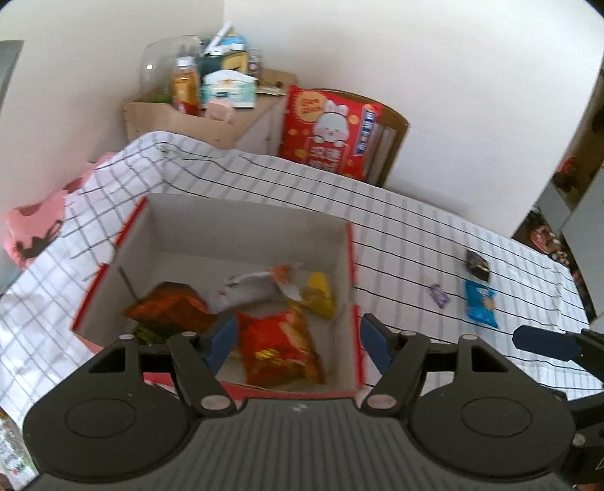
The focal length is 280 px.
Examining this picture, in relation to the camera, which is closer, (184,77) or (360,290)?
(360,290)

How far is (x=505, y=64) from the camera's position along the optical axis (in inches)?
26.72

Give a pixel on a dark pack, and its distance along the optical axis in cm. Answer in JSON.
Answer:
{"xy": [478, 265], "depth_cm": 44.1}

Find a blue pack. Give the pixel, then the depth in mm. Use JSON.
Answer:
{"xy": [480, 304], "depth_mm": 383}

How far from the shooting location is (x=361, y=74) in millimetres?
915

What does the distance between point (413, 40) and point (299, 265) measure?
976mm

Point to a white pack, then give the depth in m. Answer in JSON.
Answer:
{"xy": [253, 289], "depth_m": 0.338}

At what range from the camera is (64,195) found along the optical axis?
1.461ft

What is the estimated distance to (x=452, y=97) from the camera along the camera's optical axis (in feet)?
2.848

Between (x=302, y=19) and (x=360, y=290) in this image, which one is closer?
(x=360, y=290)

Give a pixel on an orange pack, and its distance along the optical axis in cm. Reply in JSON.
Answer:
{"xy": [170, 310], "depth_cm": 27.7}

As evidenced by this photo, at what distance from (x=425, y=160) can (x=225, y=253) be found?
104.2cm

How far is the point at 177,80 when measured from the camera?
1.731 feet

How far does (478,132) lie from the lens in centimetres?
92.9

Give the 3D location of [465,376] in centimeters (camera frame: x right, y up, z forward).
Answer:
(4.5, -3.3, 6.1)

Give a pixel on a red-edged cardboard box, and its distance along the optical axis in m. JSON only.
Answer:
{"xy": [242, 230], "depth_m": 0.371}

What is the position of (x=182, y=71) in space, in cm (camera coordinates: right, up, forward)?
(-27.3, 42.3, 52.0)

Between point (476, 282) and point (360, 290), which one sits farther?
point (476, 282)

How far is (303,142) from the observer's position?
3.288 feet

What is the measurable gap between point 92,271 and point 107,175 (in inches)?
8.99

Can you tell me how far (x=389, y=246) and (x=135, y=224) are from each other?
0.403 metres

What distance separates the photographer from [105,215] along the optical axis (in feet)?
1.319

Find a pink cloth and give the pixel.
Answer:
(34,230)
